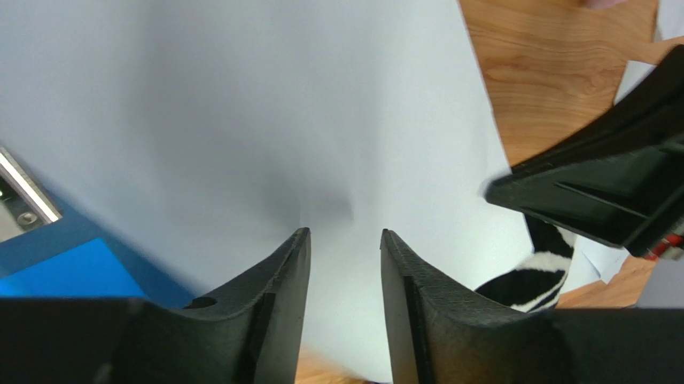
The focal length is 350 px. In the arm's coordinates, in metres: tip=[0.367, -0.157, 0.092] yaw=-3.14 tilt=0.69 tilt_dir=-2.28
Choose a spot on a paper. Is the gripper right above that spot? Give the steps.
Paper: at (226, 121)
Where the gripper would land: (284, 183)
Error right in the picture ~ -0.031 m
Error up in the picture ~ 0.040 m
Picture right, in the arm's axes = (cos(yaw), sin(yaw)) = (cos(-3.14), sin(-3.14)) = (-1.000, -0.002)
Picture up, in the arm's axes = (-sin(yaw), cos(yaw)) = (0.002, -1.000)
Move = error right * picture right + error up * picture up = -0.031 * (-1.000, -0.002) + 0.040 * (0.002, -1.000) = (0.031, -0.040) m
New position = tip + move = (0.367, -0.157) + (0.031, -0.040) = (0.398, -0.197) m
Distance to move = sqrt(0.031**2 + (-0.040)**2) = 0.051 m
Lined up (within 0.02 m)? 0.051 >= 0.02, so no
